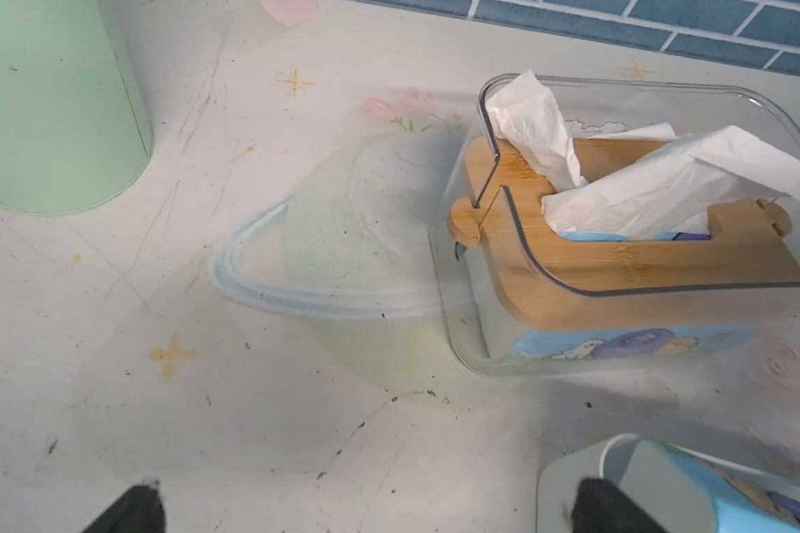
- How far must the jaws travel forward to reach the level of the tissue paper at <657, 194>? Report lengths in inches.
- ~5.4 inches.
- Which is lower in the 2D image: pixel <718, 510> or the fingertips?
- Pixel <718, 510>.
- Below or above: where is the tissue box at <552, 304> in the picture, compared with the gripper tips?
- Above.
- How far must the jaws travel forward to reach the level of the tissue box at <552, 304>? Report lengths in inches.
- ~3.9 inches.
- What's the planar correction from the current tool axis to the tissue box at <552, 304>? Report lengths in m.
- 0.078 metres right / 0.029 metres down.
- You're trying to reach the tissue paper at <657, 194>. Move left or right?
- Right.
